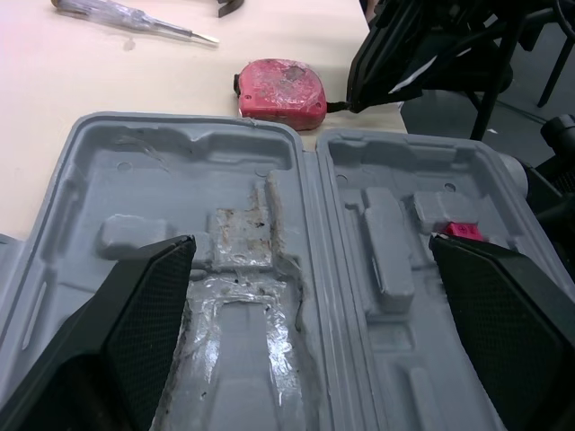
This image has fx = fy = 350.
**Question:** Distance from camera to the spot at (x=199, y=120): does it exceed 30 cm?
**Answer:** No

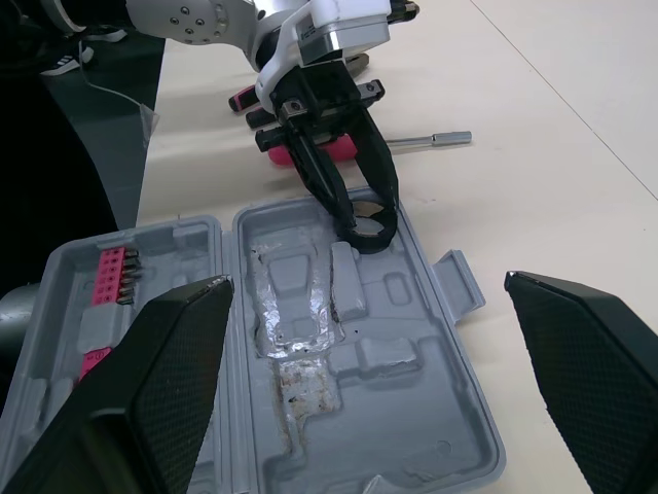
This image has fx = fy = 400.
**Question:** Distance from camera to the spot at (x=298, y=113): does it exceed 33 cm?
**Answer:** No

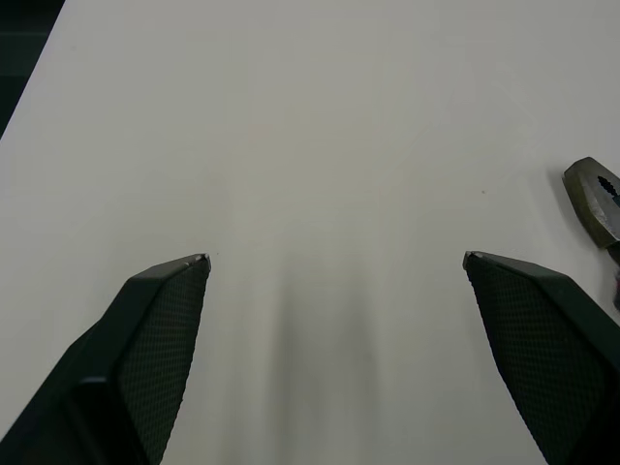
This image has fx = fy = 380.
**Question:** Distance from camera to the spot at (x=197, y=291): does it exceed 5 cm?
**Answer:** Yes

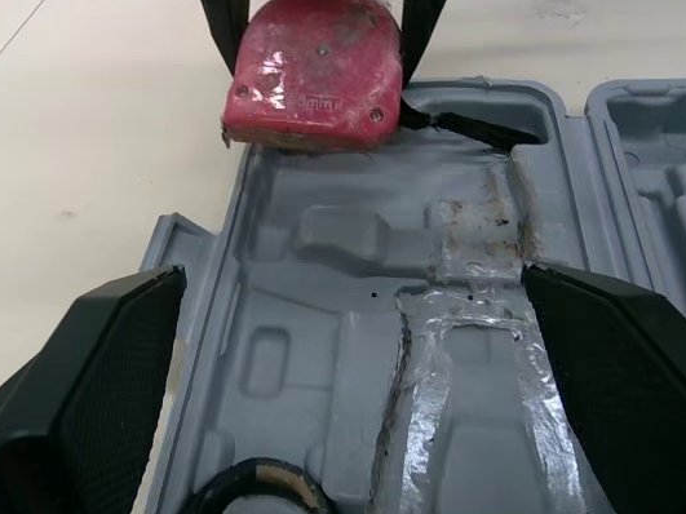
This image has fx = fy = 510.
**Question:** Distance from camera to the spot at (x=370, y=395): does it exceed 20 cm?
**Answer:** No

